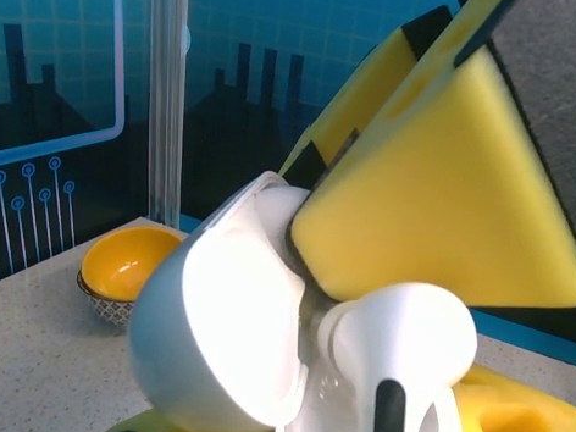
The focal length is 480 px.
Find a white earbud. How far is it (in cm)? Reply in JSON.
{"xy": [402, 343], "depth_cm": 6.1}
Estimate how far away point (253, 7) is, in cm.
67.6
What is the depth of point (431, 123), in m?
0.058
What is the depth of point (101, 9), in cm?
61.6
